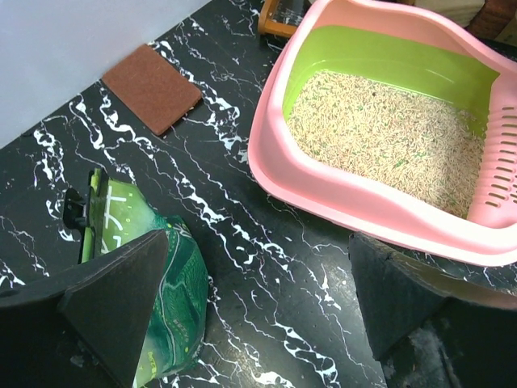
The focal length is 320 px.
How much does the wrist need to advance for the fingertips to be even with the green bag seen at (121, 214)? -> 10.3 cm
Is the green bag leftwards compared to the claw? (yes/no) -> yes
